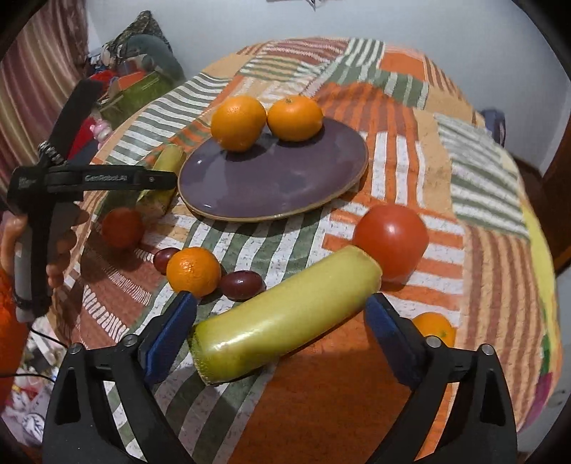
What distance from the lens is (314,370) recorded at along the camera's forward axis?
9.8 centimetres

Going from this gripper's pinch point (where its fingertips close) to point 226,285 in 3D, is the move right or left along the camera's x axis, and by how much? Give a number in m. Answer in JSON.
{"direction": "left", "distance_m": 0.034}

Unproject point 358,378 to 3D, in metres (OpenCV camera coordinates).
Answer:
(0.042, 0.075, 0.093)

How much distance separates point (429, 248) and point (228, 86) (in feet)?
1.481

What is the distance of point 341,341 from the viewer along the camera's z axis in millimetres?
109

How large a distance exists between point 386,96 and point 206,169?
32.7 cm

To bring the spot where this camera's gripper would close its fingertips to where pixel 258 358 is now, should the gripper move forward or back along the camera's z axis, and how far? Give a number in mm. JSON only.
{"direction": "back", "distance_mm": 37}

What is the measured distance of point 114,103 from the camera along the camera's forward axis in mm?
938

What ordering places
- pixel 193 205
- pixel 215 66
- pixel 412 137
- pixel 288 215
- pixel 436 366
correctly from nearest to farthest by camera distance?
pixel 436 366, pixel 288 215, pixel 193 205, pixel 412 137, pixel 215 66

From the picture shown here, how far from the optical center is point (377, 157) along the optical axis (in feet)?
0.630

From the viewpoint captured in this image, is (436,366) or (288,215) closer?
(436,366)

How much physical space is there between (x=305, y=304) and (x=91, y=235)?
0.265 metres

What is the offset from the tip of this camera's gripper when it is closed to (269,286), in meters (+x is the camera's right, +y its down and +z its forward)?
(-0.007, -0.005, 0.010)

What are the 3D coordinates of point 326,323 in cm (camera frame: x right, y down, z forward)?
(2.3, 4.3, 10.2)

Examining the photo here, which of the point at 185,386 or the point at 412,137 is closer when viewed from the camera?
the point at 185,386

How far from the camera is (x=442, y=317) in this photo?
9.1 cm

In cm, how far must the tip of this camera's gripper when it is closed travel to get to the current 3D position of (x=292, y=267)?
2.4

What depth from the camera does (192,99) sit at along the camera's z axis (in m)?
0.357

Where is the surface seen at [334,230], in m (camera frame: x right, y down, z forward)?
(0.039, -0.005, 0.155)

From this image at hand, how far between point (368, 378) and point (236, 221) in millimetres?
131

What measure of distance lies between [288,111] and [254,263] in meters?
0.161

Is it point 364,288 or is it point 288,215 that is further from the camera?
point 288,215

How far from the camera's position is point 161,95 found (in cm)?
114.9

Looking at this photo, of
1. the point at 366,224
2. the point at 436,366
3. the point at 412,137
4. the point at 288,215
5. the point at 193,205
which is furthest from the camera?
the point at 412,137

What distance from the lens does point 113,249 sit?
0.182 meters

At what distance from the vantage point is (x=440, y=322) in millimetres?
88

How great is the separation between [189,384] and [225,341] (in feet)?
0.132
